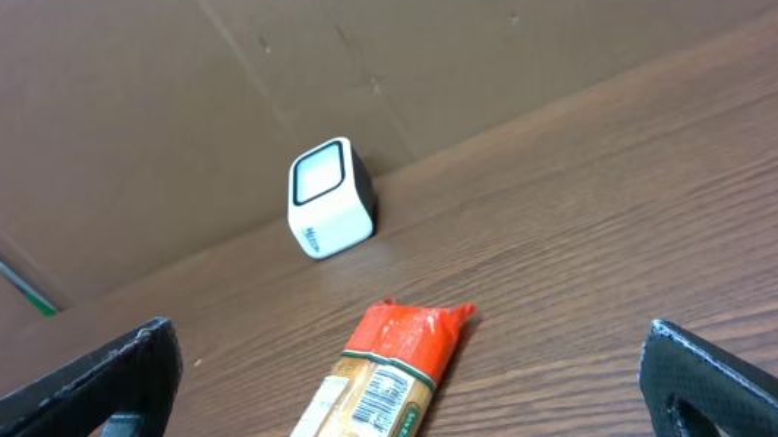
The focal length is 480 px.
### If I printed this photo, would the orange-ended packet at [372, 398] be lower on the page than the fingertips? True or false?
True.

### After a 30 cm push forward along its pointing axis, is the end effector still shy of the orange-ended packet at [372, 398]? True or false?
False

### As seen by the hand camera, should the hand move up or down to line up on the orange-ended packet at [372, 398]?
To be aimed dead at the orange-ended packet at [372, 398], I should move in my camera view down.

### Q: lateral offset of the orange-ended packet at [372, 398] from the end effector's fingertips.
The left/right gap between the gripper fingers and the orange-ended packet at [372, 398] measures 2.3 cm left.

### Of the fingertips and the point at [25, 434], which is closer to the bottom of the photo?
The point at [25, 434] is closer to the bottom edge than the fingertips.

